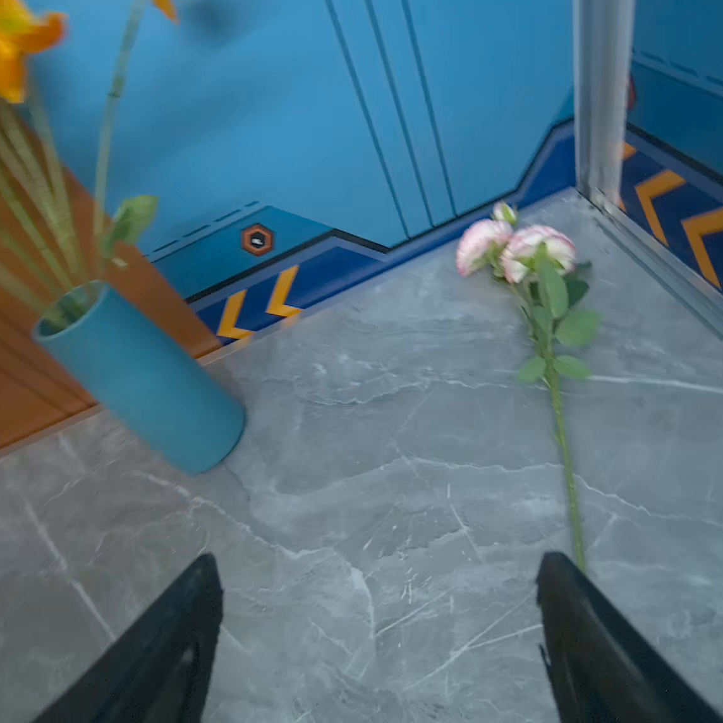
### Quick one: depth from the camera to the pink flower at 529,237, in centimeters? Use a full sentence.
Relative to the camera, the pink flower at 529,237 sits at a depth of 45.6 centimeters.

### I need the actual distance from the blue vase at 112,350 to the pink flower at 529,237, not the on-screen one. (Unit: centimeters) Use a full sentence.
The Euclidean distance from the blue vase at 112,350 to the pink flower at 529,237 measures 41.9 centimeters.

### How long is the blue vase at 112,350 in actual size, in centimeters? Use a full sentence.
In real life, the blue vase at 112,350 is about 20.4 centimeters long.

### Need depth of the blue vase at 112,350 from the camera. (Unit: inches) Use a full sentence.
In camera coordinates, the blue vase at 112,350 has a depth of 14.8 inches.

